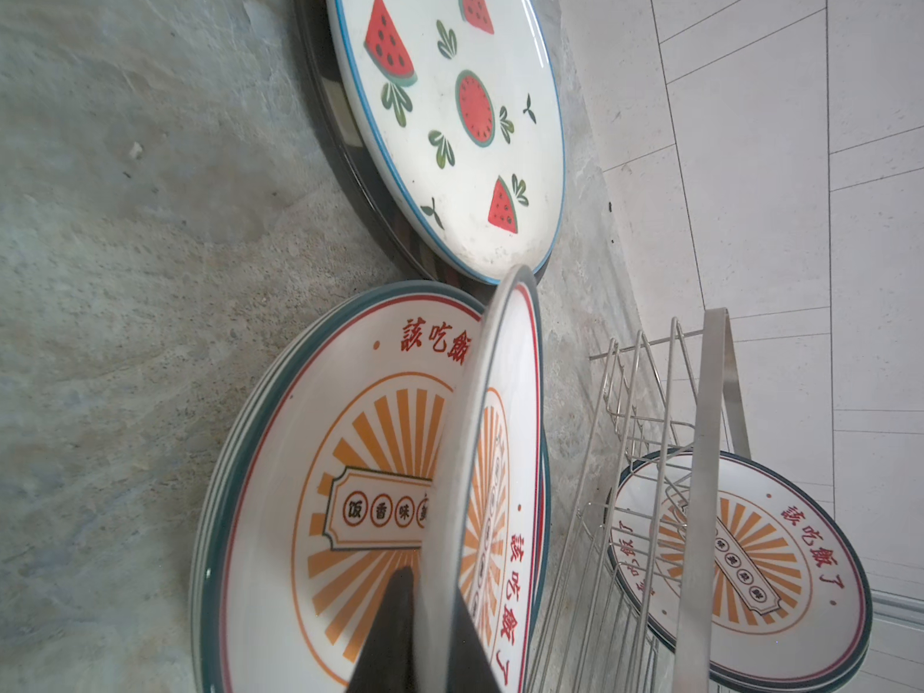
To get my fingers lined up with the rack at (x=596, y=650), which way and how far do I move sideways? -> 0.171 meters right
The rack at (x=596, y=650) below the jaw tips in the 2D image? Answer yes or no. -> Yes
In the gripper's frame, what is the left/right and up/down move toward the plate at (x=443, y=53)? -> 0.017 meters right, 0.133 meters up
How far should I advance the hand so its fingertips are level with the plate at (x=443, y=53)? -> 0.203 meters
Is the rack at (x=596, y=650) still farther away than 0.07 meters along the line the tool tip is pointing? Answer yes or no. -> Yes
